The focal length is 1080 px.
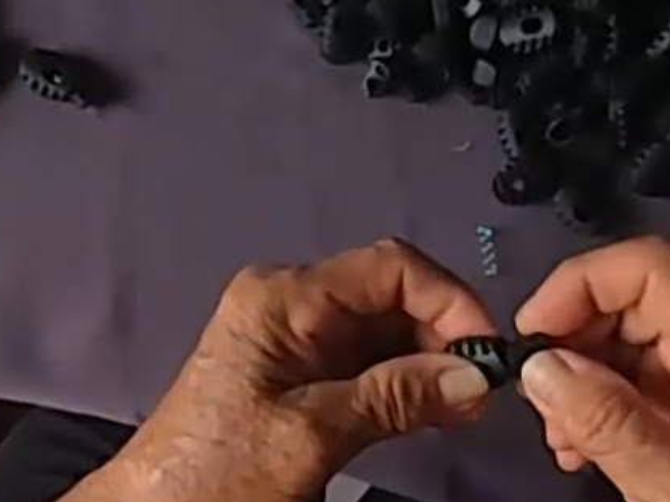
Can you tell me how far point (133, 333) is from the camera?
0.406 metres

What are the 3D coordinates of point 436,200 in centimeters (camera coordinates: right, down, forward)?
(4.0, -2.0, 42.5)

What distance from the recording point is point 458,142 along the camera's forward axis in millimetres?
428

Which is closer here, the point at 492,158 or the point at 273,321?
the point at 273,321

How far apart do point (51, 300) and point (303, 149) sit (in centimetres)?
11.2

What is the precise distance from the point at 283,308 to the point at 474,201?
0.487 feet

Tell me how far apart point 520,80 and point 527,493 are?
173 millimetres

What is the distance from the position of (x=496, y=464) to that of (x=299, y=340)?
16.9cm

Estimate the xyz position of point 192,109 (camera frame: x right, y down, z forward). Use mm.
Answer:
(-55, -54, 416)

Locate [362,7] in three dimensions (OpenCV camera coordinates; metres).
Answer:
(0.011, -0.094, 0.419)

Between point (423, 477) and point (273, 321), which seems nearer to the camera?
point (273, 321)

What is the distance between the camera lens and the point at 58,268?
40.8 centimetres

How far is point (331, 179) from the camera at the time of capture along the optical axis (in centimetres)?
42.1

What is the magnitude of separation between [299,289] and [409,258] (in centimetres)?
3.4

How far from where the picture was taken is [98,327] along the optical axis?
0.407 m

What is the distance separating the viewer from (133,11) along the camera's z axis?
0.422 metres

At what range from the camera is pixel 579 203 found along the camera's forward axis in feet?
1.390

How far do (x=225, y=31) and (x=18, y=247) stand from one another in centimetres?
11.5

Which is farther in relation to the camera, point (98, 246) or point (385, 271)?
point (98, 246)

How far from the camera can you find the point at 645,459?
0.929ft

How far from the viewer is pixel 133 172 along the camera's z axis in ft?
1.354
